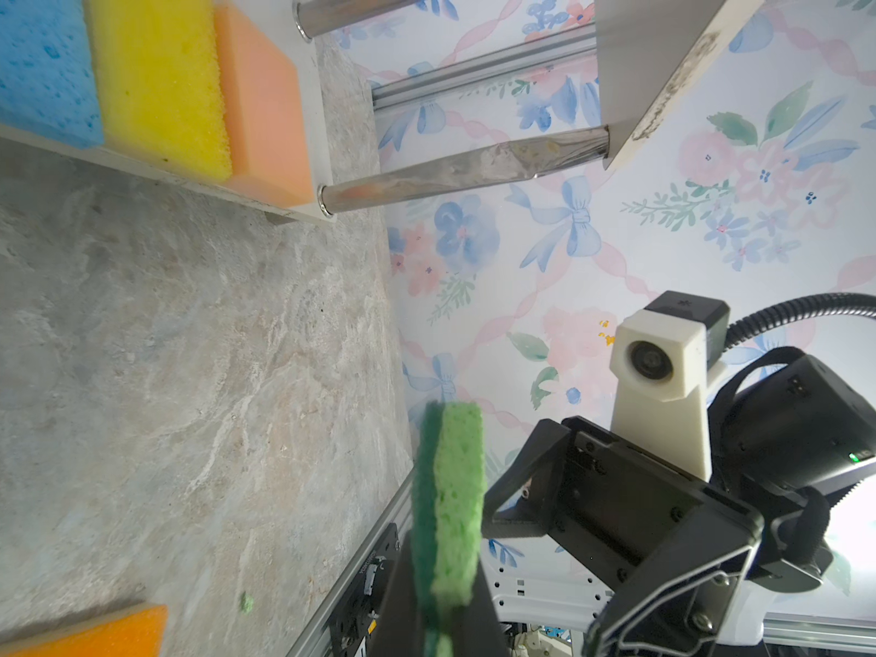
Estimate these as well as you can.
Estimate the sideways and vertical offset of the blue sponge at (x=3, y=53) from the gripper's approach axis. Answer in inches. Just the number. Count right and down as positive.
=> -6.2, -4.5
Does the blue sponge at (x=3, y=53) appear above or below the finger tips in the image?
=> above
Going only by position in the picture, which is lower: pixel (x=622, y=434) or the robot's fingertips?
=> the robot's fingertips
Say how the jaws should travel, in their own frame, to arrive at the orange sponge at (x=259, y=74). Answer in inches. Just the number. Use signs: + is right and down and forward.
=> -4.5, -4.9, 9.3
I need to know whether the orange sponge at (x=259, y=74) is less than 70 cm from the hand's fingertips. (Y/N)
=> Y
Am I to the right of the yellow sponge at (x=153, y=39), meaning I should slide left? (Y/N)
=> Y
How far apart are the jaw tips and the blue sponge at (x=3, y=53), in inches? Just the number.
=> 8.7
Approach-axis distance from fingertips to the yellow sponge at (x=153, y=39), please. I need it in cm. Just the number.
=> 17.2
